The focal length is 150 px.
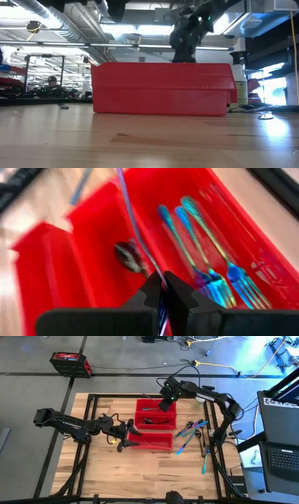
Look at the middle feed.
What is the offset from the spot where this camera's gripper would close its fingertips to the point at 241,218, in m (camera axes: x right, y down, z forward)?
(0.083, -0.051, 0.043)

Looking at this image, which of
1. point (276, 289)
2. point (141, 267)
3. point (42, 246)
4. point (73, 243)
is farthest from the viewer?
point (42, 246)

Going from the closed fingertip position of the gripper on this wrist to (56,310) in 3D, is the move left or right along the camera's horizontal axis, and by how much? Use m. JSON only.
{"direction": "left", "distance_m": 0.032}

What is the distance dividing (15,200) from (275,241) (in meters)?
0.708

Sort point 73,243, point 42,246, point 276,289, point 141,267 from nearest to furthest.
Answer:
point 276,289, point 73,243, point 141,267, point 42,246

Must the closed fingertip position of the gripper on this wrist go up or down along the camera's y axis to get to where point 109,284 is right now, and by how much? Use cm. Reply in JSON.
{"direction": "down", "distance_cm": 3.3}

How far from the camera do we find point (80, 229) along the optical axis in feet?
0.832

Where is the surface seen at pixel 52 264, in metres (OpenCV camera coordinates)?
(-0.155, 0.022, 0.246)

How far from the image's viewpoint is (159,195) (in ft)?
0.859

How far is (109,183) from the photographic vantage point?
217 mm

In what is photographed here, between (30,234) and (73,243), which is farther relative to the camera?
(30,234)

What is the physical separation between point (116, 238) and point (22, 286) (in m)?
0.184

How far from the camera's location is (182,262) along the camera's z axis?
25.2 cm

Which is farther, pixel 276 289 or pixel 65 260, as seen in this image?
pixel 65 260

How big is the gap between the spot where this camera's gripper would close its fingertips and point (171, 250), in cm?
15.4

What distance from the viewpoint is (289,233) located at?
206mm

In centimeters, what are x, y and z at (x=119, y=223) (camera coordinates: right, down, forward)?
(-5.4, -5.3, 29.1)

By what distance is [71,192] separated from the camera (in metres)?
0.402

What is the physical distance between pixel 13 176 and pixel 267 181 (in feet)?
2.220

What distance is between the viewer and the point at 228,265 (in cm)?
22.3

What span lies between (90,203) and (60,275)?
126 millimetres

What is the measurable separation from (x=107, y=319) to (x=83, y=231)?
0.814 feet

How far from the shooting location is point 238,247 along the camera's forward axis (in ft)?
0.671

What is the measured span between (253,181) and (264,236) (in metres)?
0.149

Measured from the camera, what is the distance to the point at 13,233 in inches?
19.03

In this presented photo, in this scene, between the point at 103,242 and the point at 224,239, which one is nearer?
the point at 224,239

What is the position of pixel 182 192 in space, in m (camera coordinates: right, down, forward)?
(0.058, -0.101, 0.260)
